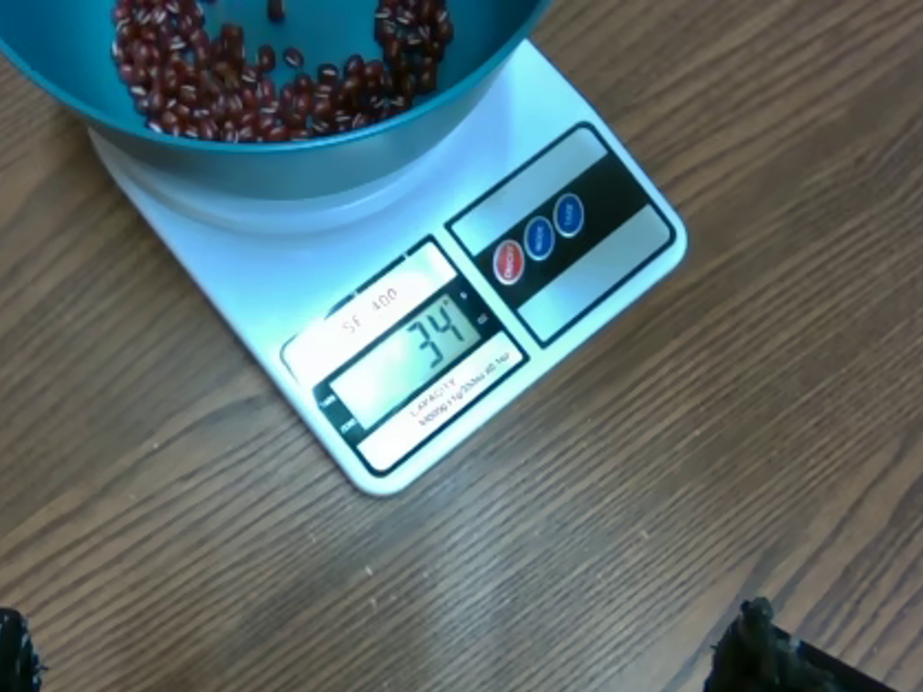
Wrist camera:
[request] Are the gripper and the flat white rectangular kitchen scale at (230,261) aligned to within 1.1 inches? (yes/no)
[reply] No
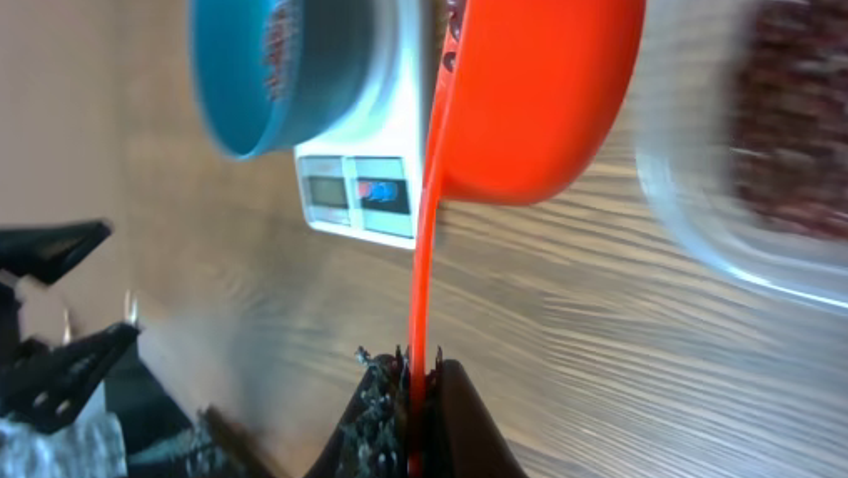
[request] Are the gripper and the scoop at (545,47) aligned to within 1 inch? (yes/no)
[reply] No
